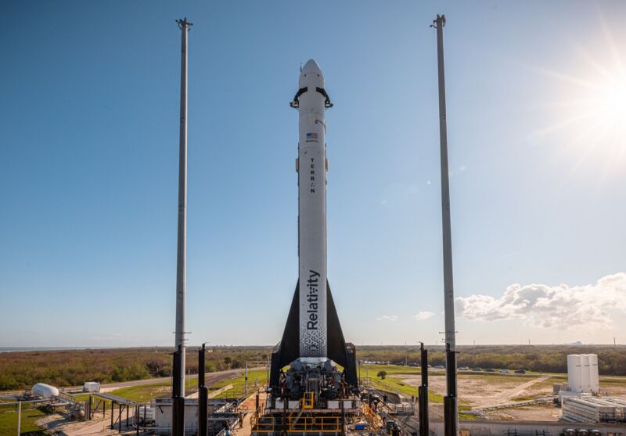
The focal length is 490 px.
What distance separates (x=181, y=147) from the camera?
54.7ft

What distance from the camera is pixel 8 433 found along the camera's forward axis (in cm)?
3091

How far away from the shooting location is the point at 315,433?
786 inches

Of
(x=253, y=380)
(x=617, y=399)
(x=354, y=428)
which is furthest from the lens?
(x=253, y=380)

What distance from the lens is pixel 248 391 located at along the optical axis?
144 ft

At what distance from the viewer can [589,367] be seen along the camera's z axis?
47.8 m

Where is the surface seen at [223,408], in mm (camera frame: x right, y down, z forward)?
(-5648, 11986, 31000)

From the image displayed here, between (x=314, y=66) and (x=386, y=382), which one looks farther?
(x=386, y=382)

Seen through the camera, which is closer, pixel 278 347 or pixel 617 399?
pixel 278 347

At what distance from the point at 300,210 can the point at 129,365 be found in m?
57.7

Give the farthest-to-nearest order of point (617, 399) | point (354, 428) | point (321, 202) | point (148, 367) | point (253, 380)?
point (148, 367) → point (253, 380) → point (617, 399) → point (321, 202) → point (354, 428)

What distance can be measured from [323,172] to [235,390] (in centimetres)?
3253

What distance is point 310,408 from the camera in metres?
20.9

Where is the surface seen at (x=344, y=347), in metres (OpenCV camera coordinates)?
(1.62, 6.66, 25.20)

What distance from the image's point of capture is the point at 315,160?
2569 cm

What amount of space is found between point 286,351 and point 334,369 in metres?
2.82

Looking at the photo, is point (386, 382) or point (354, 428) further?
point (386, 382)

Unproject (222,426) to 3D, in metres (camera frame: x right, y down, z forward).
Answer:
(-4.87, 11.26, 26.52)

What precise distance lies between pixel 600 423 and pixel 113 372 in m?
57.7

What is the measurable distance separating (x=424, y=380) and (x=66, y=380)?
186 ft

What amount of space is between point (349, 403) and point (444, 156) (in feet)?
38.4

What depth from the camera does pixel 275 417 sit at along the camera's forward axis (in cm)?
2106

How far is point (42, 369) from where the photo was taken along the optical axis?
198 ft
